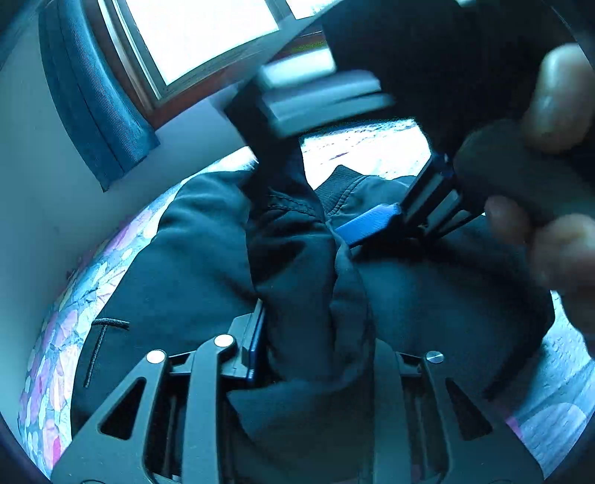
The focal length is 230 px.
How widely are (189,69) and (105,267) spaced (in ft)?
2.36

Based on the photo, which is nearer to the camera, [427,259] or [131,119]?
[427,259]

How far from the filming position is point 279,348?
0.09m

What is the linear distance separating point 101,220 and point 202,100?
66.6 centimetres

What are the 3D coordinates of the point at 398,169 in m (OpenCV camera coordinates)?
(0.122, -0.087, 0.250)

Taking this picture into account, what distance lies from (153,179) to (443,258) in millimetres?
875

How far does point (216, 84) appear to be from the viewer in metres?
0.58

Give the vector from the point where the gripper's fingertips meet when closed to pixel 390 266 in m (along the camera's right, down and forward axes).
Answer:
(0.059, -0.019, 0.005)

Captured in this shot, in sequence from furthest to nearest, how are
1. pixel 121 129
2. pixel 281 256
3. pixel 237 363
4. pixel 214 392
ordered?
pixel 121 129 > pixel 281 256 > pixel 237 363 > pixel 214 392

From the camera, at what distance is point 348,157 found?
30.8 centimetres

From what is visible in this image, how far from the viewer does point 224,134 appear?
67.2 cm

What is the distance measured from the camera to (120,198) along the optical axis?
0.70 m

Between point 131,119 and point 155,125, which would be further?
point 155,125

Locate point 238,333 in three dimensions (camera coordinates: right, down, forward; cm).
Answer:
(-2.6, 4.1, 9.3)

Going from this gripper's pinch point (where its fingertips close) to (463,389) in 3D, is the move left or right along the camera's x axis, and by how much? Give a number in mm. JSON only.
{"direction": "right", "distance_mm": 53}

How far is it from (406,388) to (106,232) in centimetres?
113.0

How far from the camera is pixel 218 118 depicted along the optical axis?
0.64 m

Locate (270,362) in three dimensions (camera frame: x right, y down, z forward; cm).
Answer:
(-1.1, 4.9, 8.4)

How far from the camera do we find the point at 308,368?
0.08m

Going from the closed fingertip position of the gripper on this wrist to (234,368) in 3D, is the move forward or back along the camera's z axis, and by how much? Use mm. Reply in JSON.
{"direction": "back", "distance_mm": 60}

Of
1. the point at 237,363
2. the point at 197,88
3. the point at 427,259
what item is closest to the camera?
the point at 237,363

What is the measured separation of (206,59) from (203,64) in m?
0.04

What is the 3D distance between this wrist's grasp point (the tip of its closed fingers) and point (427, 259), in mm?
89

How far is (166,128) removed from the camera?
24.53 inches

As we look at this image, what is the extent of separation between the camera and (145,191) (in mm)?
712

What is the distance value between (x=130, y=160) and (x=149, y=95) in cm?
28.4

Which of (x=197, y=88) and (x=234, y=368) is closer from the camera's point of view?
(x=234, y=368)
